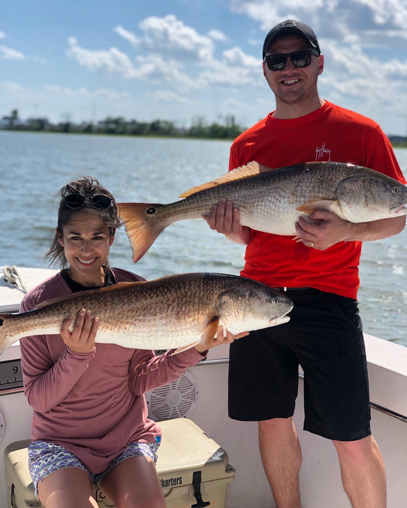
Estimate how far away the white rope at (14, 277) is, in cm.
409.0
